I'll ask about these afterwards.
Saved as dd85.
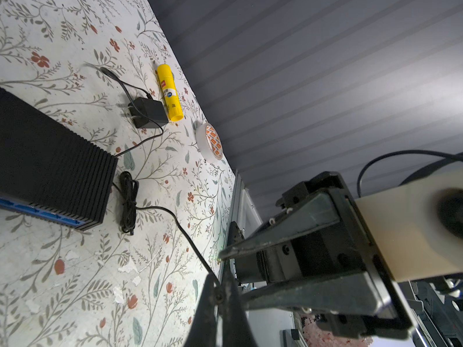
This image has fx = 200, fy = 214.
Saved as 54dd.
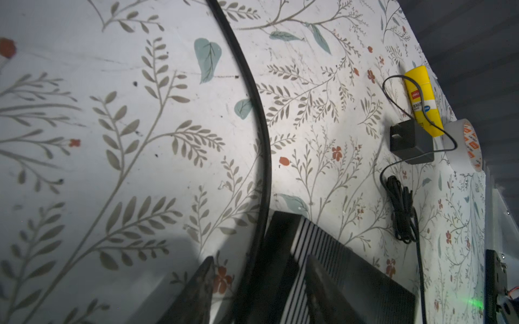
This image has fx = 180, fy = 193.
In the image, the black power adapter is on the right.
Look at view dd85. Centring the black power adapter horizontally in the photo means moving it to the right.
